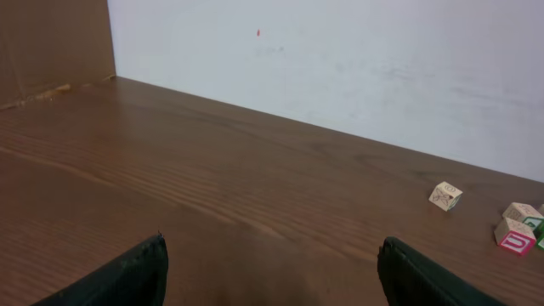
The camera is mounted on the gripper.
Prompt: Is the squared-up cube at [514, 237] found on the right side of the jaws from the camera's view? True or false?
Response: true

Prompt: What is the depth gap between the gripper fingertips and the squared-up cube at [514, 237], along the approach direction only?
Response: 20.1 centimeters from the fingertips.

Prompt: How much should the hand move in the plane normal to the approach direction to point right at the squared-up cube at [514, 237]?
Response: Go 31.3 centimeters to the right and 18.1 centimeters down.

